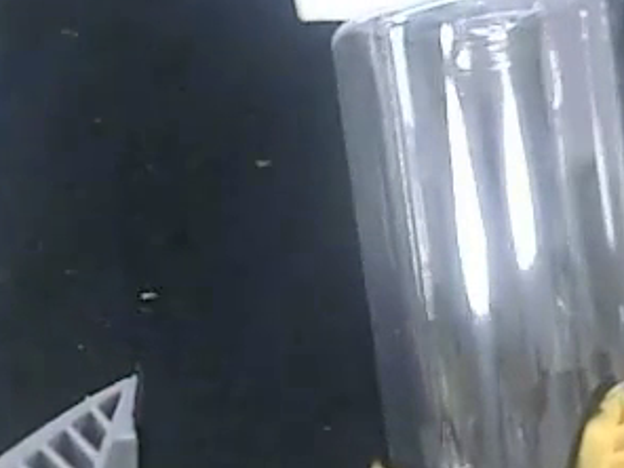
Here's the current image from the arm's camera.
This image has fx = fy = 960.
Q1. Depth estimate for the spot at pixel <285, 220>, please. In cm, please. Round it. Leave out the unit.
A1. 16

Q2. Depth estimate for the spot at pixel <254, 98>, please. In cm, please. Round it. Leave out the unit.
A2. 16

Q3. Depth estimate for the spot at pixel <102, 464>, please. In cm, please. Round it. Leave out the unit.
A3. 11

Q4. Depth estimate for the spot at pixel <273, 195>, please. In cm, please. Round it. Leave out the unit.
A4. 16

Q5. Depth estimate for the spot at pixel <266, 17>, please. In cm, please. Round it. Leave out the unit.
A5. 16

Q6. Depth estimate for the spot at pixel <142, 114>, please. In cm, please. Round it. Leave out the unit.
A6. 16

